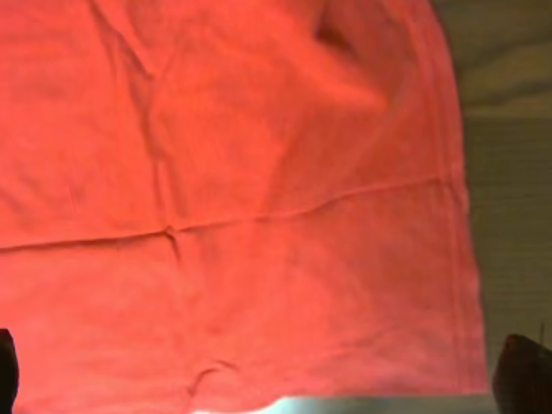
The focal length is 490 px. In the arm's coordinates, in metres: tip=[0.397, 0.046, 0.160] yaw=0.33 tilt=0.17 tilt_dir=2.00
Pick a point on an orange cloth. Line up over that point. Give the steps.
Orange cloth: pixel (121, 159)
Going straight down, the gripper lands at: (263, 177)
Error right in the image ≈ -0.076 m
Error up in the image ≈ 0.009 m
Image right, in the arm's axes = (cos(yaw), sin(yaw)) = (cos(0.33), sin(0.33)) = (0.946, 0.324)
Image up, in the arm's axes = (-sin(yaw), cos(yaw)) = (-0.324, 0.946)
Move = error right · image right + error up · image up = -0.076 · (0.946, 0.324) + 0.009 · (-0.324, 0.946) = (-0.075, -0.016) m
Goal = tip + move = (0.397, 0.046) + (-0.075, -0.016) = (0.322, 0.030) m
Length of the move = √((-0.075)² + (-0.016)²) = 0.077 m
Lined up before the move (within 0.02 m)? 0.077 ≥ 0.02, so no
